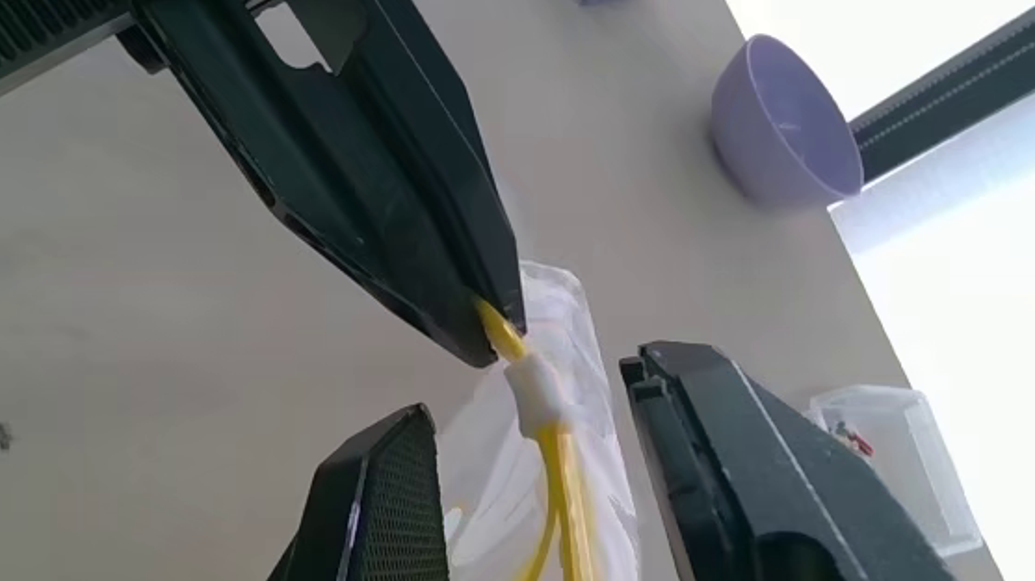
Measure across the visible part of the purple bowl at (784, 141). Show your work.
True size ≈ 11.8 cm
Endpoints: (731, 62), (825, 202)
Size in the image = √((825 - 731)² + (202 - 62)²) = 169 px
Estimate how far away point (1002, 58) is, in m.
0.669
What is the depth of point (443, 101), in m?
0.104
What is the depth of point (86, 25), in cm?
11.1
